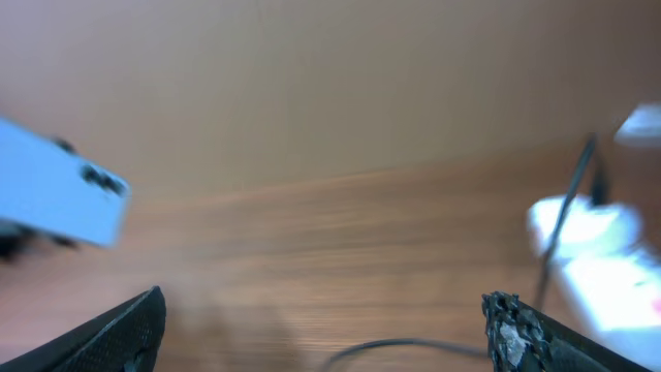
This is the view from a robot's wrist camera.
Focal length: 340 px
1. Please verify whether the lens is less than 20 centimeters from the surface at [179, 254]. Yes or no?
no
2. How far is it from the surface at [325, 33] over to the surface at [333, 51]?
2.9 centimeters
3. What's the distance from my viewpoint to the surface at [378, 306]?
33.8 centimeters
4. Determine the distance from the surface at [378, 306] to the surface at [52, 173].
31.3 centimeters
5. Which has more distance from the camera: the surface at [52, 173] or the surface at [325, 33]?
the surface at [325, 33]
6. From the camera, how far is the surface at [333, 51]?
55.6 centimeters
